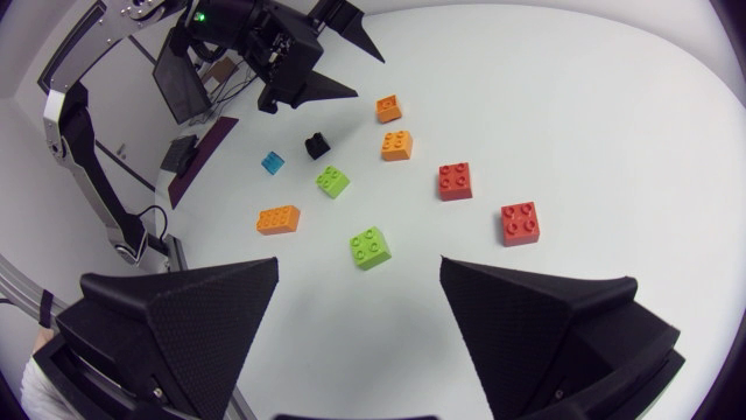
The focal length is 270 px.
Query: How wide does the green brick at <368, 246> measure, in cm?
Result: 3.3 cm
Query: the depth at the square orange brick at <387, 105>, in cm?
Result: 36.0 cm
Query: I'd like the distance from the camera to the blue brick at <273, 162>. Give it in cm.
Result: 43.7 cm
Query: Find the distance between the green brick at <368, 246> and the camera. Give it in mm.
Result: 254 mm
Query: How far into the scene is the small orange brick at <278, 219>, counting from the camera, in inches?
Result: 13.5 in
